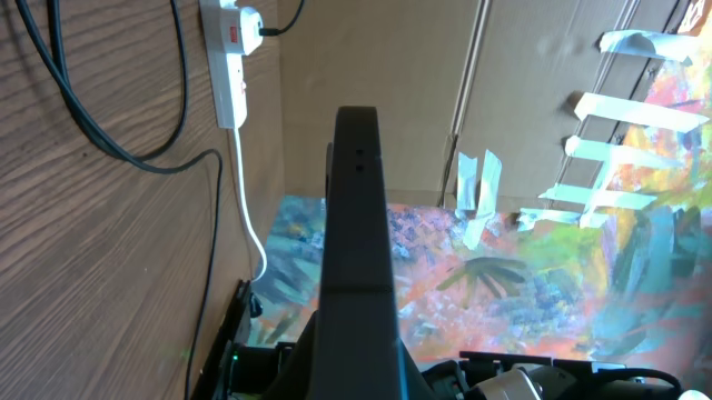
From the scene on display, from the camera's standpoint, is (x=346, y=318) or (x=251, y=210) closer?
(x=346, y=318)

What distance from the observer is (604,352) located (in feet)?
4.512

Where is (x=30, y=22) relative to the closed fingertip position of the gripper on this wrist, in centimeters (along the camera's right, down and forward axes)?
(-17.6, -13.1, 10.0)

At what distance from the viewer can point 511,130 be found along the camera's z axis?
3.033 feet

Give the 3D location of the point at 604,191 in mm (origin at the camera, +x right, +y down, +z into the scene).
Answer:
(704, -26, 1019)

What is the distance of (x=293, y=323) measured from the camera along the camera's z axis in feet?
4.303

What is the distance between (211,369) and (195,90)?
0.367 metres

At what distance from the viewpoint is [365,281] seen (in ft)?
0.241

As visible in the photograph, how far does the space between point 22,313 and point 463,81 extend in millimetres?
865

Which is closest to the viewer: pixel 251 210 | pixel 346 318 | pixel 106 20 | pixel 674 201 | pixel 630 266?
pixel 346 318

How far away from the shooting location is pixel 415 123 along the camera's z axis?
0.912 meters

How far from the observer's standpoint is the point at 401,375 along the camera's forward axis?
2.37 inches

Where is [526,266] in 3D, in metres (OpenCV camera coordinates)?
(0.546, 0.210, 1.158)

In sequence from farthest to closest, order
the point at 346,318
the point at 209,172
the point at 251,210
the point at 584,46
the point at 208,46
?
the point at 584,46, the point at 251,210, the point at 209,172, the point at 208,46, the point at 346,318

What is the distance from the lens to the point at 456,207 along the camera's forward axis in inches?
40.95

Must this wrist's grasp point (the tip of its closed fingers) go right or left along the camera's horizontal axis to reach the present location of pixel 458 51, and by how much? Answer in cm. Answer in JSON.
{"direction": "right", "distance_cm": 23.5}

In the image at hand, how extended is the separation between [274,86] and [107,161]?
0.562 metres

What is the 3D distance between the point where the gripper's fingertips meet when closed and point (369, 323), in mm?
30

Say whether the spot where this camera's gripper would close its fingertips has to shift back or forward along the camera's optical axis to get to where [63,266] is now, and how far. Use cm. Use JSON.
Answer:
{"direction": "forward", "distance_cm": 14.3}

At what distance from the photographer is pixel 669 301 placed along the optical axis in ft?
4.064

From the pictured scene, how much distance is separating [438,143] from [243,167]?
1.738ft

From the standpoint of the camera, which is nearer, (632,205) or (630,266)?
(632,205)

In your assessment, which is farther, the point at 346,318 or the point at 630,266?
the point at 630,266

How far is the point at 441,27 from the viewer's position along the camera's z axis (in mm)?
800

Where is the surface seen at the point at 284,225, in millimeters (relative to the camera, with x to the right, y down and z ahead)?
(-220, 73, 1094)

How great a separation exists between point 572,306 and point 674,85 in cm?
75.4

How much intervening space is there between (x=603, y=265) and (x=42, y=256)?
137.6 centimetres
